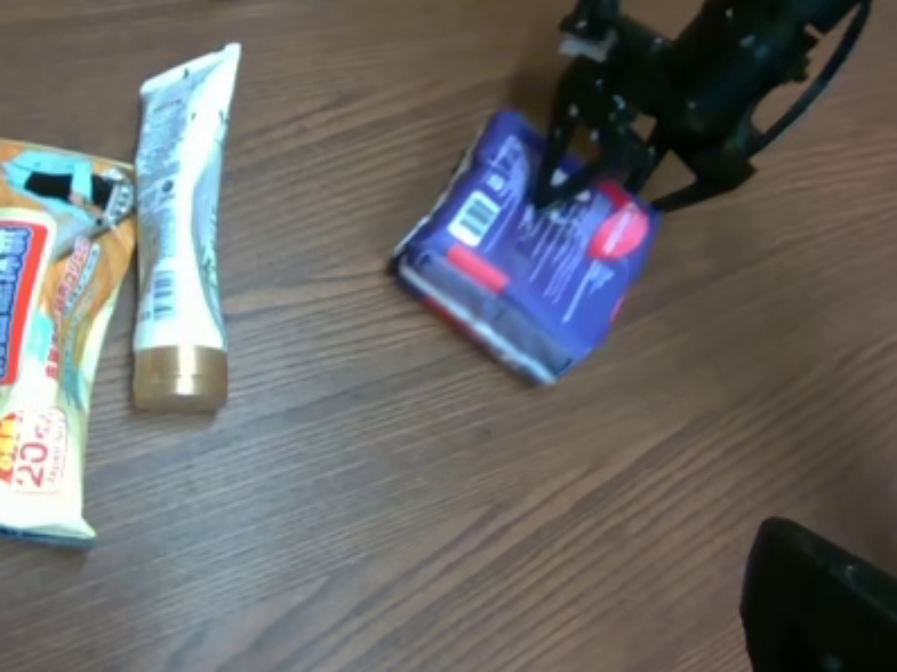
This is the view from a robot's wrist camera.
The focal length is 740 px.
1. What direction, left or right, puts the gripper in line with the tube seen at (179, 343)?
left
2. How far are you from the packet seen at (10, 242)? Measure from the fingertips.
319 mm
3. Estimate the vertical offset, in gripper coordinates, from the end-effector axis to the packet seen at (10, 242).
down 61 mm
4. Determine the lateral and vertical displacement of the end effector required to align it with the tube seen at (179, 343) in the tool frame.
left 83 mm and down 105 mm
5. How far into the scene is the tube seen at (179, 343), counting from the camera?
359 mm
